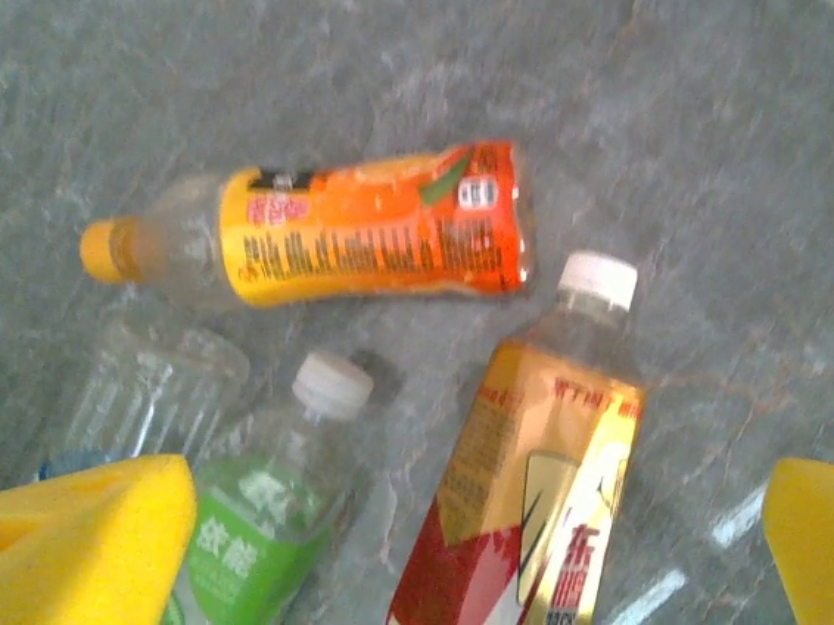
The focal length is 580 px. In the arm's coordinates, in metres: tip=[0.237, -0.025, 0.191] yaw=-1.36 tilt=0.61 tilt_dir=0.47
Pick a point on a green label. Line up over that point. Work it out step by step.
Green label: at (243, 574)
Where the gripper would land: (534, 408)
Error right in the image ≈ -0.112 m
Error up in the image ≈ -0.065 m
Image right, in the arm's axes = (cos(yaw), sin(yaw)) = (cos(-1.36), sin(-1.36)) = (0.209, -0.978)
Image up, in the arm's axes = (-sin(yaw), cos(yaw)) = (0.978, 0.209)
Move = error right * image right + error up * image up = -0.112 * (0.209, -0.978) + (-0.065) * (0.978, 0.209) = (-0.087, 0.096) m
New position = tip + move = (0.237, -0.025) + (-0.087, 0.096) = (0.150, 0.071) m
Length of the move = sqrt((-0.087)^2 + 0.096^2) = 0.130 m
Lined up to begin with (within 0.02 m)? 0.130 >= 0.02, so no
